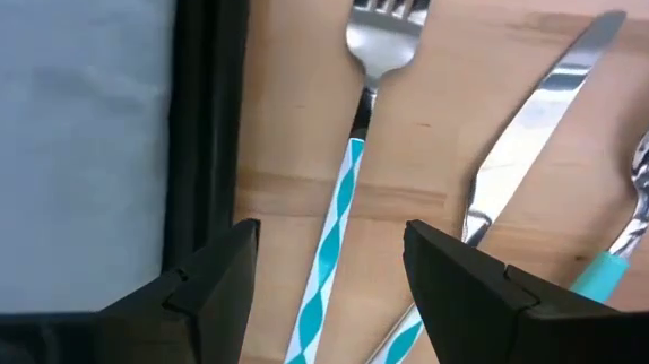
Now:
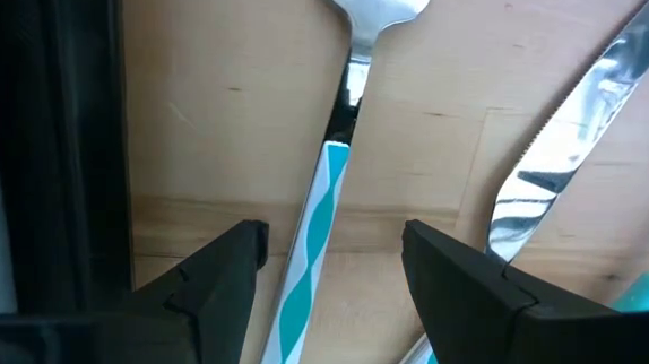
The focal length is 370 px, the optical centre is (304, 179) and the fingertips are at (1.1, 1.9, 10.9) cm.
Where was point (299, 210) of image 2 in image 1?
[334, 185]
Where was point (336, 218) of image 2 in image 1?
[356, 192]
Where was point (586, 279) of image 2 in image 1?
[557, 258]
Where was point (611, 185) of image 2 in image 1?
[562, 180]
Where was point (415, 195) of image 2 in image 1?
[414, 180]
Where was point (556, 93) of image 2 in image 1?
[508, 112]
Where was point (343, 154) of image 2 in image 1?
[360, 146]
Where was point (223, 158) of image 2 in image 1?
[289, 148]
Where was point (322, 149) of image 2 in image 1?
[348, 143]
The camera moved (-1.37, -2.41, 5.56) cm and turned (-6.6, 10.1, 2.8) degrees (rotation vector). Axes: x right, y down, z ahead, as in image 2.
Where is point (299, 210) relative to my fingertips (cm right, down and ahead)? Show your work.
Match in image 1: (334, 185)
Lens distortion: small
With the camera's turn undone = (334, 185) rotated by (6.6, -10.1, -2.8) degrees = (268, 142)
Parallax in y = 142 - 210 = -68 px
Pixels from centre = 142 - 179 = -37 px
Depth = (focal length × move down - pixels from centre × move ahead) / parallax = (370 × (-2.41) - (-37) × 5.56) / (-68) = (-891.7 - (-205.72)) / (-68) = -685.98 / (-68) = 10.1 cm
Right of the camera = (x - centre x) × depth / focal length = (299 - 304) × 10.1 / 370 = -0.1 cm
Down from the camera = (y - centre y) × depth / focal length = (210 - 179) × 10.1 / 370 = 0.8 cm
From the fingertips = (right, down, depth) - fingertips = (-0.1, 0.8, 10.1) - (1.1, 1.9, 10.9) = (-1.2, -1.1, -0.8) cm
Between the fingers? maybe
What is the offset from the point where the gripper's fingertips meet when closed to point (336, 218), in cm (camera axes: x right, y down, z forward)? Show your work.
Match in image 1: (356, 192)
Lens distortion: small
With the camera's turn undone = (356, 192) rotated by (6.6, -10.1, -2.8) degrees = (290, 148)
Parallax in y = 148 - 218 = -70 px
Pixels from centre = 148 - 179 = -31 px
Depth = (focal length × move down - pixels from centre × move ahead) / parallax = (370 × (-2.41) - (-31) × 5.56) / (-70) = (-891.7 - (-172.36)) / (-70) = -719.34 / (-70) = 10.3 cm
Right of the camera = (x - centre x) × depth / focal length = (336 - 304) × 10.3 / 370 = 0.9 cm
Down from the camera = (y - centre y) × depth / focal length = (218 - 179) × 10.3 / 370 = 1.1 cm
From the fingertips = (right, down, depth) - fingertips = (0.9, 1.1, 10.3) - (1.1, 1.9, 10.9) = (-0.2, -0.8, -0.6) cm
Between the fingers? yes
